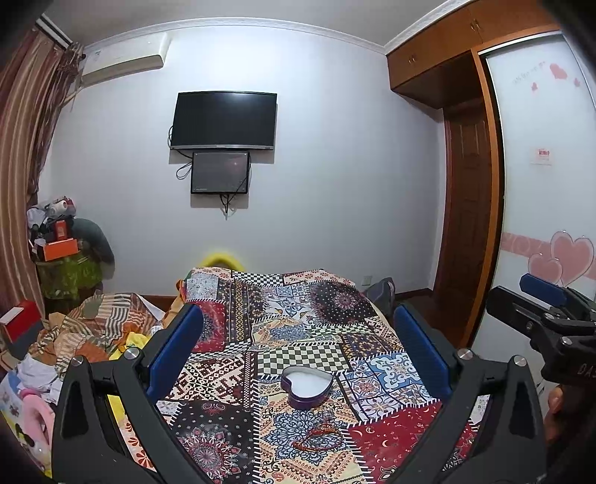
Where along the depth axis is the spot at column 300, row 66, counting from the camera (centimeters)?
Approximately 144.4 cm.

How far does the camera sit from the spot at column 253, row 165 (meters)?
1.518 m, roughly.

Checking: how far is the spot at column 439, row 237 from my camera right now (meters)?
About 2.016 m from the camera.

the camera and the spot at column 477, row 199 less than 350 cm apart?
Yes.

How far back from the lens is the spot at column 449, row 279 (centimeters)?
Roughly 185.4 cm.

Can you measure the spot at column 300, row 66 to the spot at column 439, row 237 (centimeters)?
About 204.3 cm apart.

